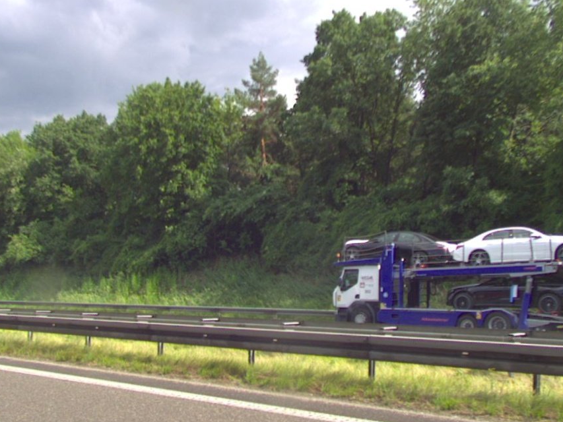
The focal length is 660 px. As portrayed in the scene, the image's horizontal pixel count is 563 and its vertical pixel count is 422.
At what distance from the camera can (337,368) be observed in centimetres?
900

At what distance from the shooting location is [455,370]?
918 cm

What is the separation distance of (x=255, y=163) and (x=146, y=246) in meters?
11.7

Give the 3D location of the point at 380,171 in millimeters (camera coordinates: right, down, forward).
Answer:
(6602, -2560, 45697)

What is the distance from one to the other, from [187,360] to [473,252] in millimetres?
16924

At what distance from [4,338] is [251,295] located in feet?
90.3

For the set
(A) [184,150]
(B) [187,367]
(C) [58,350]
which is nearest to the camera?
(B) [187,367]

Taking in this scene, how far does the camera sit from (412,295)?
84.2 ft

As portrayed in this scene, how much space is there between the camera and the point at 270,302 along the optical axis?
3883 centimetres

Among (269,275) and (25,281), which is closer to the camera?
(269,275)

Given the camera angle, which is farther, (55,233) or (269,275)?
(55,233)

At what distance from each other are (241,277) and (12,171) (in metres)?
32.4

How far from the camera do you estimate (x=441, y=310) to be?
24703 millimetres

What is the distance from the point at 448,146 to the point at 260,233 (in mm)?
15193

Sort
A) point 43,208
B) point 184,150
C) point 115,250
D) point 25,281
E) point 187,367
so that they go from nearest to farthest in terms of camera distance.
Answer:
1. point 187,367
2. point 184,150
3. point 115,250
4. point 25,281
5. point 43,208

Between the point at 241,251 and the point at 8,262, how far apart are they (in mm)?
27356

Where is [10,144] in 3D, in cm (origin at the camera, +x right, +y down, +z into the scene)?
(-3221, -777, 7651)

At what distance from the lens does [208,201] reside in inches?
1976

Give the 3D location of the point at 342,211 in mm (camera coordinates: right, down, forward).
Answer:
(4083, 90, 45532)

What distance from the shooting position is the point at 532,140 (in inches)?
1874

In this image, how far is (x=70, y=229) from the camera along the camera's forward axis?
57025mm

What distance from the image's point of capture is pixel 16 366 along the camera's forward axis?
1031 cm

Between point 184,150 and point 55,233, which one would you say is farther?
point 55,233
